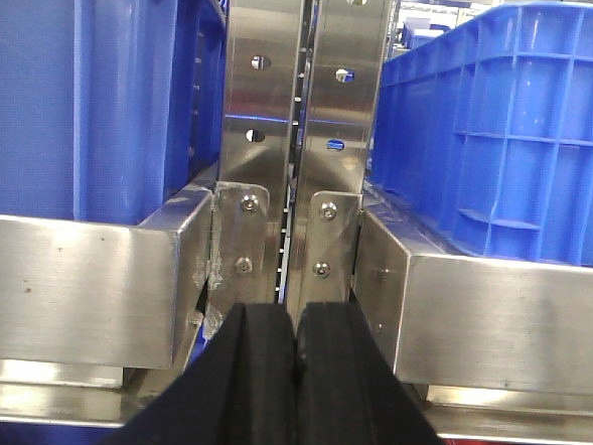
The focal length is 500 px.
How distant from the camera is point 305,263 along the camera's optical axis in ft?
1.156

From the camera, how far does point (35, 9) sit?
230mm

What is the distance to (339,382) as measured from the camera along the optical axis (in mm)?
84

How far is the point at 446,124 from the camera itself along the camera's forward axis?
0.347 metres

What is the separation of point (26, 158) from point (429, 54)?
304 millimetres

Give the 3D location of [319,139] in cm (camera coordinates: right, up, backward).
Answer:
(1.6, 5.8, -34.4)

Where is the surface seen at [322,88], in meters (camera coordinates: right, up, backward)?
(0.018, 0.092, -0.334)

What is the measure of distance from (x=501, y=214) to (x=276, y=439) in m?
0.270

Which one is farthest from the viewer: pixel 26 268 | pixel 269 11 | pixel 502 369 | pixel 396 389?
pixel 269 11

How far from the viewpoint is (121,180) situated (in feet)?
0.964

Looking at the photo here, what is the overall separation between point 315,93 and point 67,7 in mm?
160

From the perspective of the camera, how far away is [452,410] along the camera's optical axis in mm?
272

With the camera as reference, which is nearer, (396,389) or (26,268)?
(396,389)

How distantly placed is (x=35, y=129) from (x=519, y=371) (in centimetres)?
27.1

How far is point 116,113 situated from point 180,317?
4.55 inches

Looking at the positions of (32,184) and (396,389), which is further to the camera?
(32,184)

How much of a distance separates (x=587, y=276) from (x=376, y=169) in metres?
0.380

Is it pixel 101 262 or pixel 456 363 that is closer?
pixel 101 262

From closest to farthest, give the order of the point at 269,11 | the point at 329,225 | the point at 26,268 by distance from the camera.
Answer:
the point at 26,268, the point at 269,11, the point at 329,225

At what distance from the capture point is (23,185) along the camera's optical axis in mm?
250

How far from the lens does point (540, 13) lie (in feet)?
0.905

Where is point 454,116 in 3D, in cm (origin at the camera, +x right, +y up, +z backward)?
(10.5, 7.1, -33.1)

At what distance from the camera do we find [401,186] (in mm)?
501
